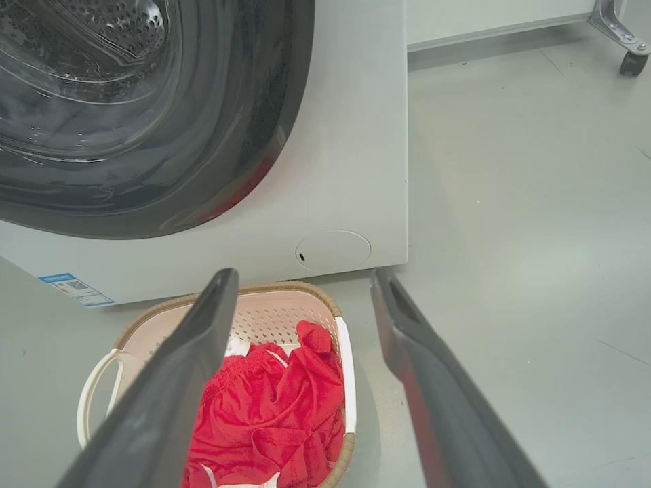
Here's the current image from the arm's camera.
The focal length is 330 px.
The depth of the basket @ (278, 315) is 450 millimeters.
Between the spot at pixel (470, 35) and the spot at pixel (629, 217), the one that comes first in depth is the spot at pixel (629, 217).
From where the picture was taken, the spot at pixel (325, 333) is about 436 millimeters away.
